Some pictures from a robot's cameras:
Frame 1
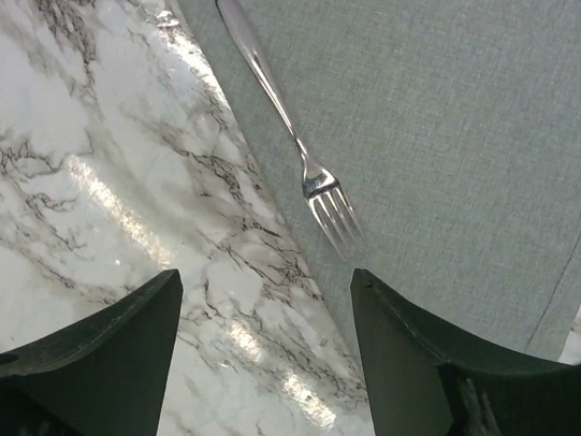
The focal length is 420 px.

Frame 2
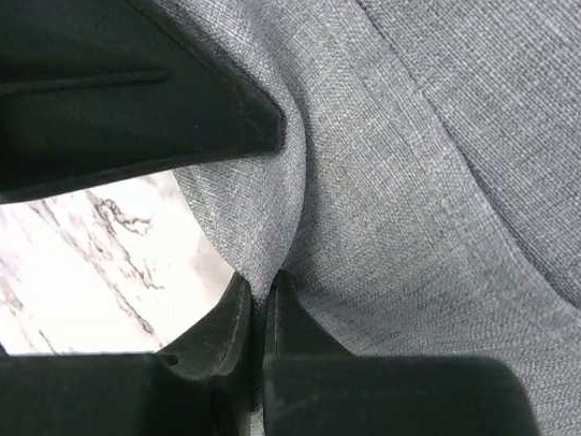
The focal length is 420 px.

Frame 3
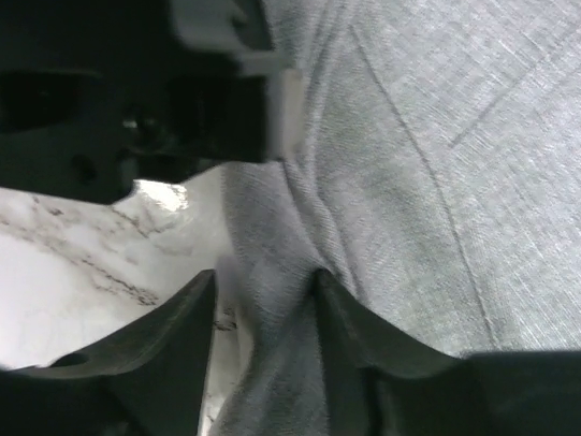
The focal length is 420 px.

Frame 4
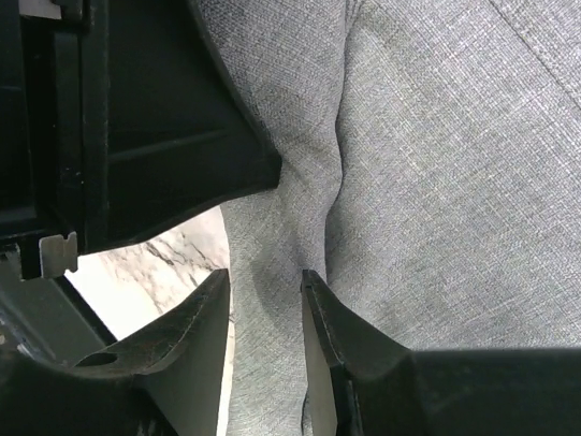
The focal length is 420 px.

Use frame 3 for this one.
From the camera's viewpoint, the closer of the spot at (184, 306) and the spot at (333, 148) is the spot at (184, 306).
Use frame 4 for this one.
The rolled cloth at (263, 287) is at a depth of 18.0 cm.
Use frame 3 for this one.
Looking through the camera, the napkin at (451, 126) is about 14.7 cm away.
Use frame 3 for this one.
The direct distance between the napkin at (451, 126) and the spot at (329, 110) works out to 4.3 cm.
